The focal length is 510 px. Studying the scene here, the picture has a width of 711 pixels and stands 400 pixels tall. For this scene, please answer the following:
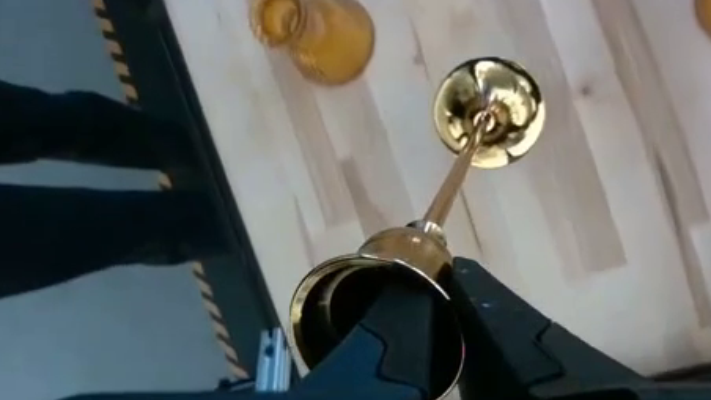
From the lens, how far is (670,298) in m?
0.336

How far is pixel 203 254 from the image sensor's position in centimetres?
105.9

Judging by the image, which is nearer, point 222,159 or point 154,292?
point 222,159

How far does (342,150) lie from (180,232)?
0.662 m

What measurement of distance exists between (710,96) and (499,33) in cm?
14.5

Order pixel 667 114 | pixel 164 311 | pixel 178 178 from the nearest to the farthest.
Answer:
pixel 667 114
pixel 178 178
pixel 164 311

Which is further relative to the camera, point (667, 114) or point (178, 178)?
point (178, 178)

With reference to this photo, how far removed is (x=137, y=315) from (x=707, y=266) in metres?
1.558

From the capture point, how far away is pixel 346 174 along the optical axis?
40.3cm

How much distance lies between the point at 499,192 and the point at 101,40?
145.9cm

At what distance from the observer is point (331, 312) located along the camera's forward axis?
106 mm

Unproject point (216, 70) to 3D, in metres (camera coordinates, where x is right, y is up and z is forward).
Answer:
(-0.113, 0.106, 0.430)

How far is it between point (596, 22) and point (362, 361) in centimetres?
34.3

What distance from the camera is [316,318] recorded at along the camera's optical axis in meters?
0.106

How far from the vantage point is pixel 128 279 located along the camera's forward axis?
1576 millimetres

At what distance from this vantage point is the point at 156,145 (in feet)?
4.018

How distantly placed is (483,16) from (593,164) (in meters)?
0.130

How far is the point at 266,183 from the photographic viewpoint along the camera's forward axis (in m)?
0.427

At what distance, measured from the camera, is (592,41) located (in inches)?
13.21

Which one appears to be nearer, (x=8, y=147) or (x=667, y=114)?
(x=667, y=114)

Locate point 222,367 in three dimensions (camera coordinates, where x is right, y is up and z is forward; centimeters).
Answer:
(-37.7, -47.9, 150.3)

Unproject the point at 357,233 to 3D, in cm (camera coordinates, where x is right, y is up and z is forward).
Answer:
(0.3, -2.7, 40.6)

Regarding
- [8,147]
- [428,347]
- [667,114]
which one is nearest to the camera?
[428,347]
